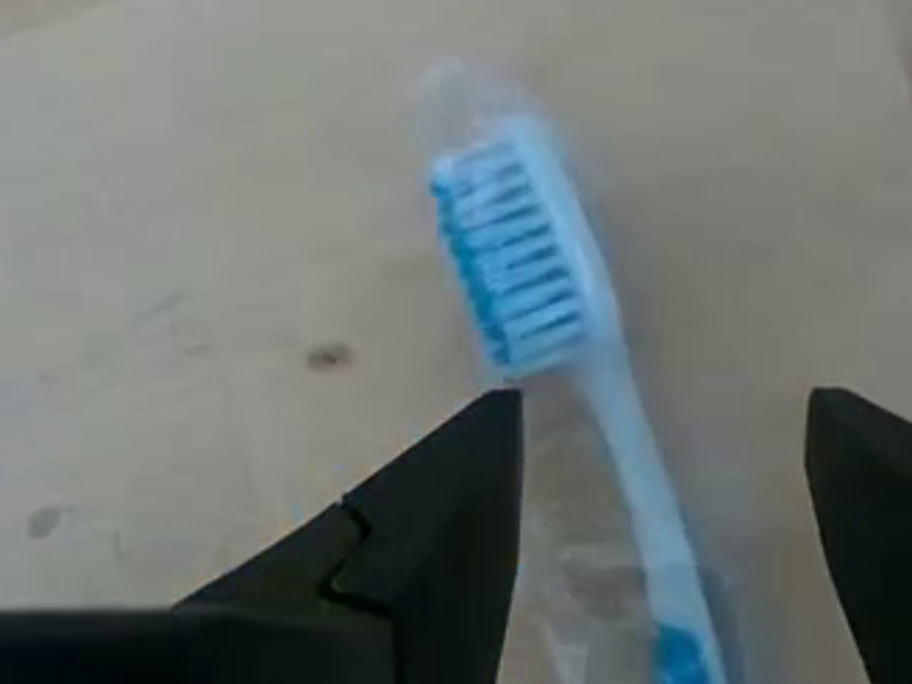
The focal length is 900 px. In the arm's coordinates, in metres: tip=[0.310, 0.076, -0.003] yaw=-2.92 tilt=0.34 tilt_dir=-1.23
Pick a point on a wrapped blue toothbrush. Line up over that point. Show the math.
Wrapped blue toothbrush: at (615, 399)
Spot straight below the gripper: (658, 410)
Error right in the image ≈ -0.005 m
Error up in the image ≈ 0.001 m
Image right, in the arm's axes = (cos(yaw), sin(yaw)) = (cos(-2.92), sin(-2.92)) = (-0.976, -0.220)
Image up, in the arm's axes = (-sin(yaw), cos(yaw)) = (0.220, -0.976)
Move = error right × image right + error up × image up = -0.005 × (-0.976, -0.220) + 0.001 × (0.220, -0.976) = (0.005, 0.000) m
New position = tip + move = (0.310, 0.076) + (0.005, 0.000) = (0.315, 0.076) m
Length of the move = √(0.005² + 0.000²) = 0.005 m
Lined up to begin with (within 0.02 m)? 0.005 < 0.02, so yes
